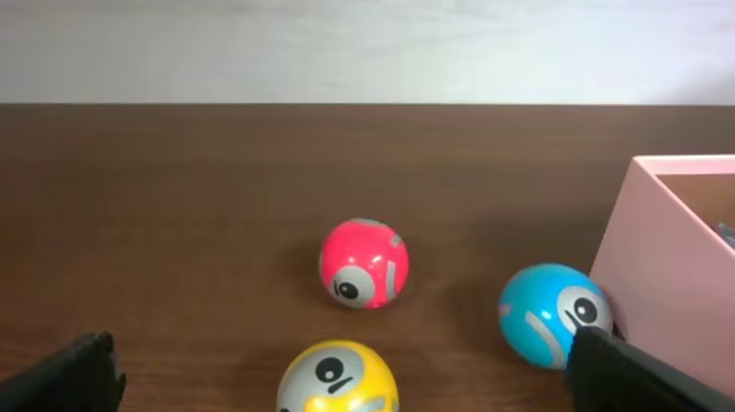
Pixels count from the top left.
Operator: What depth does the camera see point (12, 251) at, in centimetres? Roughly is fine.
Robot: 36 centimetres.
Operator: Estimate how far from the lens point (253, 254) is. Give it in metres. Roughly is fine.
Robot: 0.37 metres.
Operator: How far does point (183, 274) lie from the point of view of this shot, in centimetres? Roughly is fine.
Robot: 35 centimetres.
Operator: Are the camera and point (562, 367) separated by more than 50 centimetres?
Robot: No.
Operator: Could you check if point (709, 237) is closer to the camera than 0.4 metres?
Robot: Yes.
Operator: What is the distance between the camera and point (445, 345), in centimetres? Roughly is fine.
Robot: 30 centimetres.
